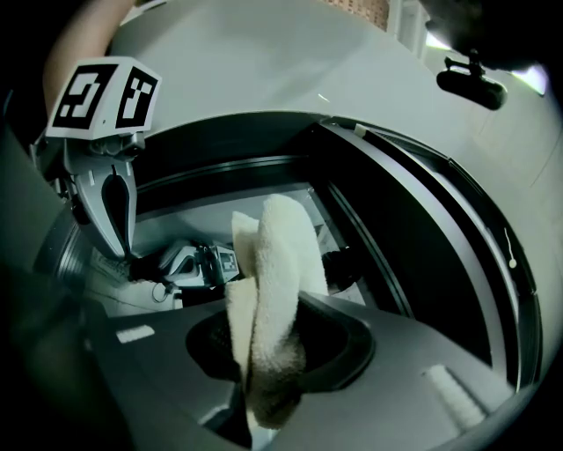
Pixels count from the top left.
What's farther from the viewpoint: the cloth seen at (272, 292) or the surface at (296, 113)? the surface at (296, 113)
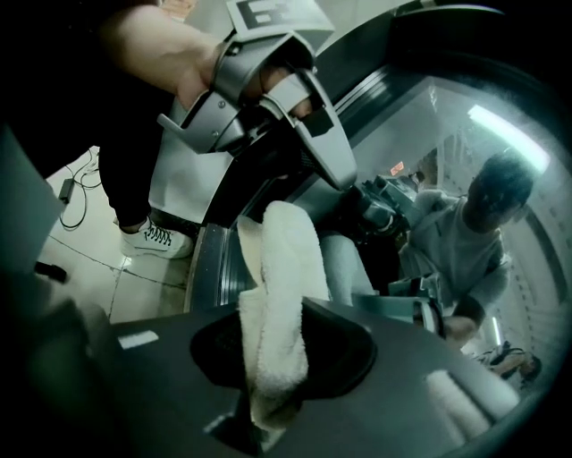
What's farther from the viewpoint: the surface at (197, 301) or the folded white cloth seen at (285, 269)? the surface at (197, 301)
